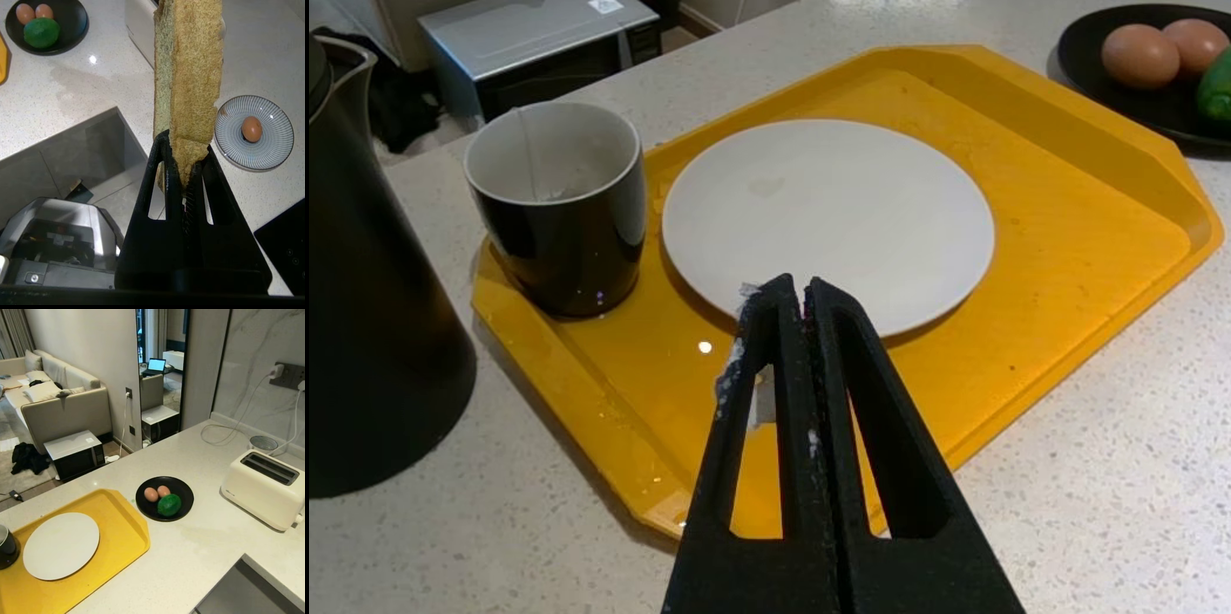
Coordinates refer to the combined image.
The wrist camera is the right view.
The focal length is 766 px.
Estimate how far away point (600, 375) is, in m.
0.417
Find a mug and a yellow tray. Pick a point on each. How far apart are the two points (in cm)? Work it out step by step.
Mug: at (559, 206), depth ≈ 36.6 cm
Yellow tray: at (1081, 211), depth ≈ 50.4 cm
Gap in the image plane ≈ 31.5 cm
Depth gap = 50.4 - 36.6 = 13.8 cm
Total distance = √(gap in the image plane² + depth gap²) = √(31.5² + 13.8²) = 34.4 cm
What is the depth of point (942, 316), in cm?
44.3
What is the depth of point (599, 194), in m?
0.372
